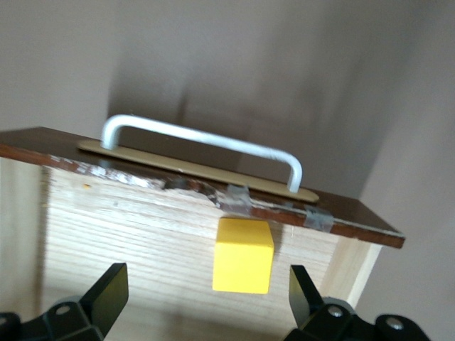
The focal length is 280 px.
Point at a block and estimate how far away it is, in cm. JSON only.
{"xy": [244, 255], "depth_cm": 23.2}
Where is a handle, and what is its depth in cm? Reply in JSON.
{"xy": [205, 142], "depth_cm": 22.4}
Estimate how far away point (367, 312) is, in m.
0.448
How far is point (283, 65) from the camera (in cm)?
33.1
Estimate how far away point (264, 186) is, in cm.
23.1
